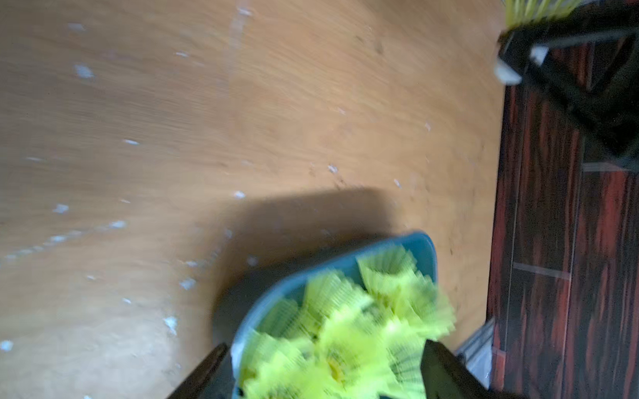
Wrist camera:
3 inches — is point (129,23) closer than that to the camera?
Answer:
no
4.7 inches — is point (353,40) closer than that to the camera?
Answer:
no
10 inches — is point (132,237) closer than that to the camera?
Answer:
yes
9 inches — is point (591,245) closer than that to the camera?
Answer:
no
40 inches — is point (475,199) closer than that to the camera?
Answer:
yes
